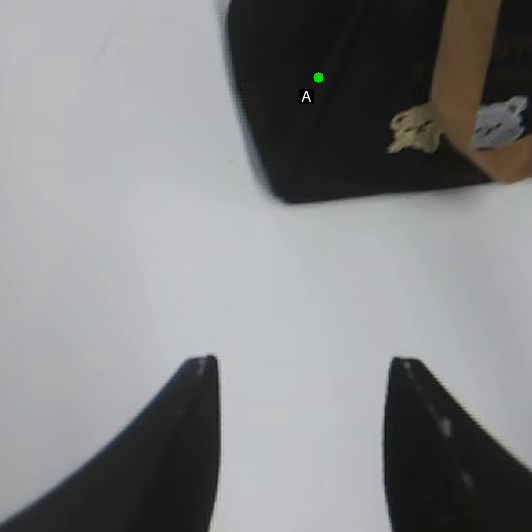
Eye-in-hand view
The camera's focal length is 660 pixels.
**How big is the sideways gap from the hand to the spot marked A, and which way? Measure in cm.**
Right: 0.7 cm.

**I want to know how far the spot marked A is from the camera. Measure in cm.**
28.1 cm.

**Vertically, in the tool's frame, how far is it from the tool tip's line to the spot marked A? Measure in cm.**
Up: 3.6 cm.

